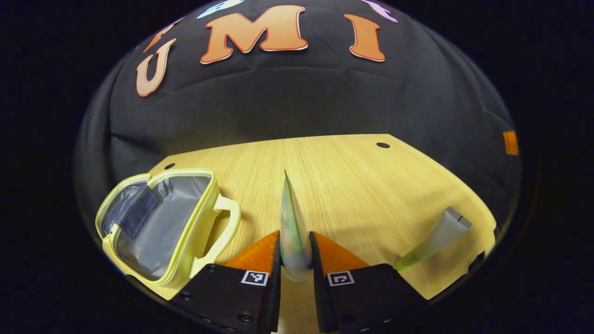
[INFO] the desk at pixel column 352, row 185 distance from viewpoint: 29.5 cm
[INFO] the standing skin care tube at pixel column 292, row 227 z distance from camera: 11.1 cm
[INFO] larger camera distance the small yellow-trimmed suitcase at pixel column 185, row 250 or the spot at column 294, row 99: the spot at column 294, row 99
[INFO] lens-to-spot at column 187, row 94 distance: 38.1 cm
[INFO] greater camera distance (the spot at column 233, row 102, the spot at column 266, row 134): the spot at column 266, row 134
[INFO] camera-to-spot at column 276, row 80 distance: 42.1 cm
